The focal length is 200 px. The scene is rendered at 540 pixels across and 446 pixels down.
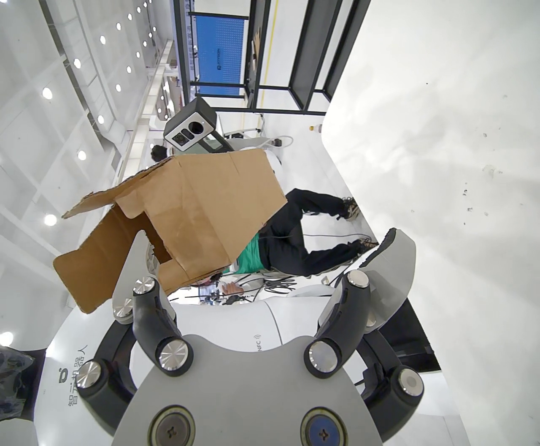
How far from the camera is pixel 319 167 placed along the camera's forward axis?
1.844 meters

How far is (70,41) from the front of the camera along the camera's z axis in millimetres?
2990

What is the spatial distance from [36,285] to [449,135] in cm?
431.5

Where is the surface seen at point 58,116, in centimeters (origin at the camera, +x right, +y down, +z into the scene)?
(-312.2, -167.8, 308.6)

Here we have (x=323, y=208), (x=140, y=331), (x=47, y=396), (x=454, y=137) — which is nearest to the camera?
(x=140, y=331)

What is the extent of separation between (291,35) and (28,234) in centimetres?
420.9

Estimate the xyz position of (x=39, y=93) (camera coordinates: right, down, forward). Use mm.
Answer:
(-3130, -1877, 2740)

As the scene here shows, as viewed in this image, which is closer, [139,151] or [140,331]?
[140,331]

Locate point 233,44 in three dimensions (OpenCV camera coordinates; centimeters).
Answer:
(-33.1, -293.3, 321.2)

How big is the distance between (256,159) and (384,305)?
18.9 centimetres

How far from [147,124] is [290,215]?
16.089 feet

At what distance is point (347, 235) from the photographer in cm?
141.7

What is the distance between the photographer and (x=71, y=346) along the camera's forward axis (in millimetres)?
296

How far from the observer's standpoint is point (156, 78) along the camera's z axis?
4.959 meters

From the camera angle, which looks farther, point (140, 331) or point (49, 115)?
point (49, 115)

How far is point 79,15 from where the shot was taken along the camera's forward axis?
3025mm

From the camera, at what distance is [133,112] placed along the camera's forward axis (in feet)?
15.700

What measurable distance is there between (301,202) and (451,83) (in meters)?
1.029

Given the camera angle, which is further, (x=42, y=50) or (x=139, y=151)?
(x=139, y=151)

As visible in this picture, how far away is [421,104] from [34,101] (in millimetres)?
4442

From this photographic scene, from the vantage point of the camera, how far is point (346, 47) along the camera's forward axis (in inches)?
42.86

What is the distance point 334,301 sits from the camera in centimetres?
7.7

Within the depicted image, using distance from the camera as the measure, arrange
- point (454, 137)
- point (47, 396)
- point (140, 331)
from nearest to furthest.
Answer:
point (140, 331), point (454, 137), point (47, 396)
